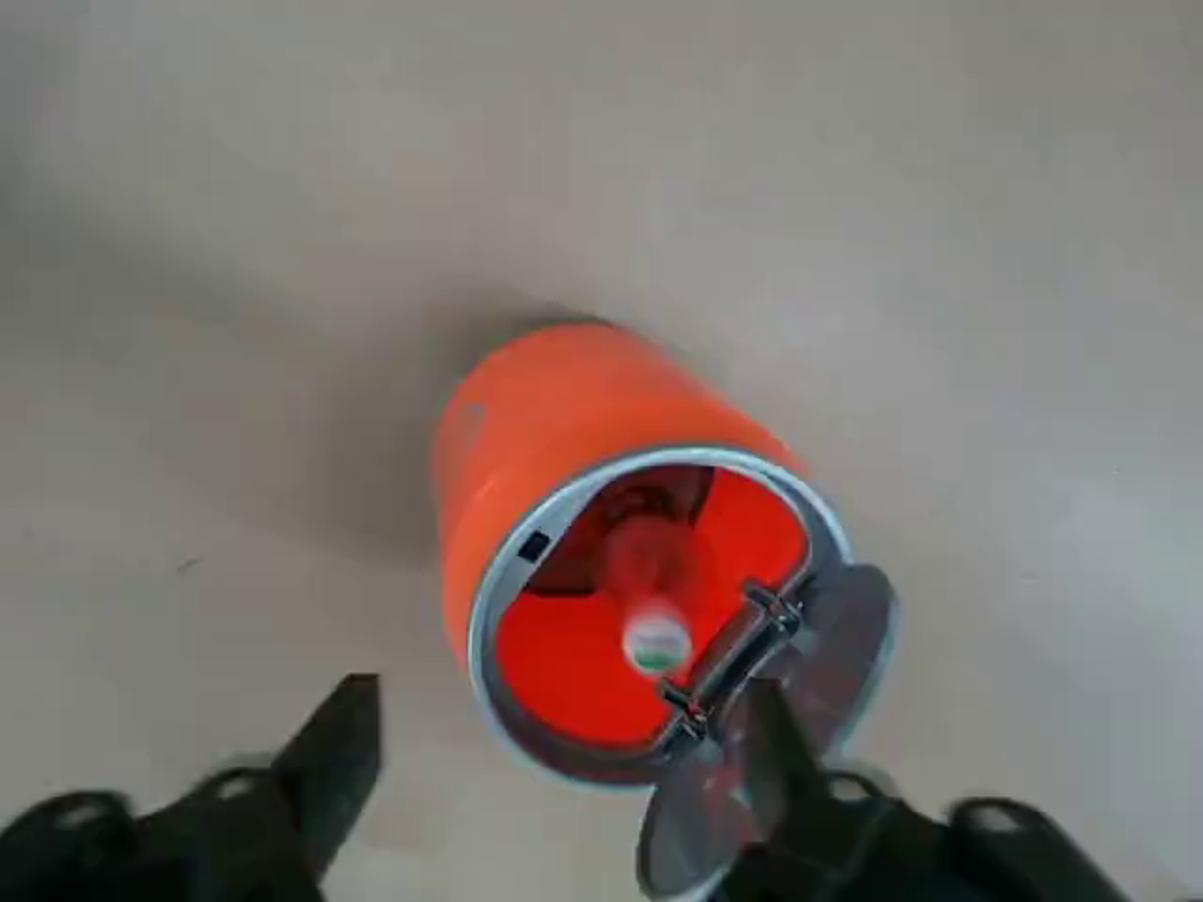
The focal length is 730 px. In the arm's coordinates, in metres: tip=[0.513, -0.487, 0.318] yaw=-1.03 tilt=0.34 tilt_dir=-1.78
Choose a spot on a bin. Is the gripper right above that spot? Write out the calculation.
Bin: at (564, 472)
Going straight down, the gripper lands at: (495, 462)
Error right in the picture ≈ 0.022 m
Error up in the picture ≈ 0.007 m
Picture right, in the arm's axes = (cos(yaw), sin(yaw)) = (cos(-1.03), sin(-1.03)) = (0.515, -0.857)
Picture up, in the arm's axes = (-sin(yaw), cos(yaw)) = (0.857, 0.515)
Move = error right × picture right + error up × picture up = 0.022 × (0.515, -0.857) + 0.007 × (0.857, 0.515) = (0.017, -0.015) m
New position = tip + move = (0.513, -0.487) + (0.017, -0.015) = (0.530, -0.502) m
Distance to move = √(0.017² + (-0.015)²) = 0.023 m
Lined up (within 0.02 m)? 0.023 ≥ 0.02, so no
